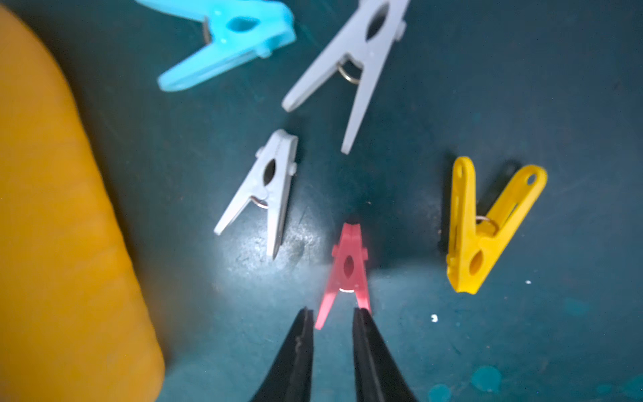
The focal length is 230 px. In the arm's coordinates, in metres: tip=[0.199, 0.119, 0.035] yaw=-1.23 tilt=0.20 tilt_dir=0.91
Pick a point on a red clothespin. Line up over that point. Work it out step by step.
Red clothespin: pixel (348, 268)
Going straight down, the gripper lands at: (337, 292)
Offset right in the picture ≈ 0.005 m
Offset up in the picture ≈ 0.013 m
Picture right, in the arm's axes = (cos(yaw), sin(yaw)) = (cos(-1.23), sin(-1.23)) = (0.334, -0.942)
Picture up, in the arm's axes = (-sin(yaw), cos(yaw)) = (0.942, 0.334)
Move = offset right · picture right + offset up · picture up = 0.005 · (0.334, -0.942) + 0.013 · (0.942, 0.334) = (0.014, 0.000) m
Goal = tip + move = (0.199, 0.119) + (0.014, 0.000) = (0.213, 0.119) m
Length of the move = √(0.014² + 0.000²) = 0.014 m
Lined up before the move (within 0.02 m)? 0.014 < 0.02, so yes
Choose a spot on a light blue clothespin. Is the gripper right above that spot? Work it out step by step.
Light blue clothespin: pixel (236, 38)
Going straight down, the gripper lands at: (337, 292)
Offset right in the picture ≈ -0.043 m
Offset up in the picture ≈ 0.106 m
Picture right, in the arm's axes = (cos(yaw), sin(yaw)) = (cos(-1.23), sin(-1.23)) = (0.334, -0.942)
Picture up, in the arm's axes = (-sin(yaw), cos(yaw)) = (0.942, 0.334)
Move = offset right · picture right + offset up · picture up = -0.043 · (0.334, -0.942) + 0.106 · (0.942, 0.334) = (0.085, 0.076) m
Goal = tip + move = (0.199, 0.119) + (0.085, 0.076) = (0.284, 0.195) m
Length of the move = √(0.085² + 0.076²) = 0.114 m
Lined up (within 0.02 m)? 0.114 ≥ 0.02, so no
